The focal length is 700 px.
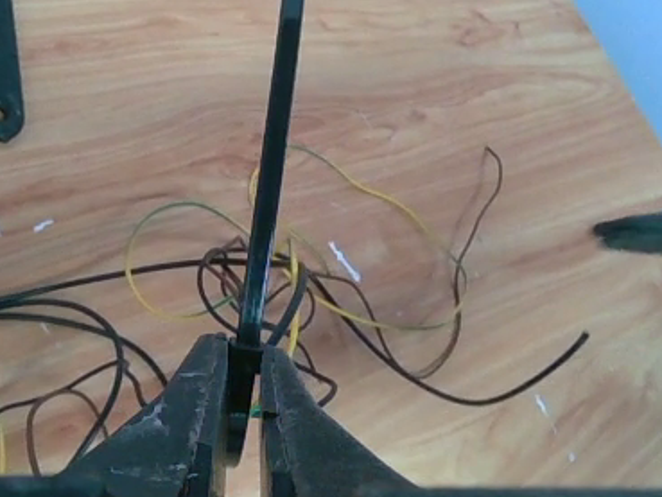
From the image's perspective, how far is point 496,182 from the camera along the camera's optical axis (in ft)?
1.564

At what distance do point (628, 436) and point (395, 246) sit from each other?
18.7 centimetres

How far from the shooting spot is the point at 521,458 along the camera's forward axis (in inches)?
15.15

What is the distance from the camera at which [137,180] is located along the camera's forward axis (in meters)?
0.327

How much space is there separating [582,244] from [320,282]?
22.2 cm

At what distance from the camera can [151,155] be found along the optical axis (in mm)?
338

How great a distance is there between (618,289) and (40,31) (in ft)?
1.303

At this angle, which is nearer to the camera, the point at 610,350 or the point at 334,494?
the point at 334,494

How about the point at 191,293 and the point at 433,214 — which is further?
the point at 433,214

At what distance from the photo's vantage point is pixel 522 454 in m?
0.387

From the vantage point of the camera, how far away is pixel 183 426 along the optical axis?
95 millimetres

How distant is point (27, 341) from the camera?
26.7 centimetres

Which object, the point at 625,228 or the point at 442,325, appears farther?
the point at 442,325

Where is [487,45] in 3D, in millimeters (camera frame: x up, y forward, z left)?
(150, 542, -114)

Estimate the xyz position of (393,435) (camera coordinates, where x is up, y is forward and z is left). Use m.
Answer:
(-0.091, 0.346, -0.030)

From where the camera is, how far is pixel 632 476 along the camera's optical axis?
1.399 ft

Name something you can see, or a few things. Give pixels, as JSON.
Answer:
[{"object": "wires", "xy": [198, 271]}, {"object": "zip tie", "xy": [275, 104]}]

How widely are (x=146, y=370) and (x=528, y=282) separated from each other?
258mm
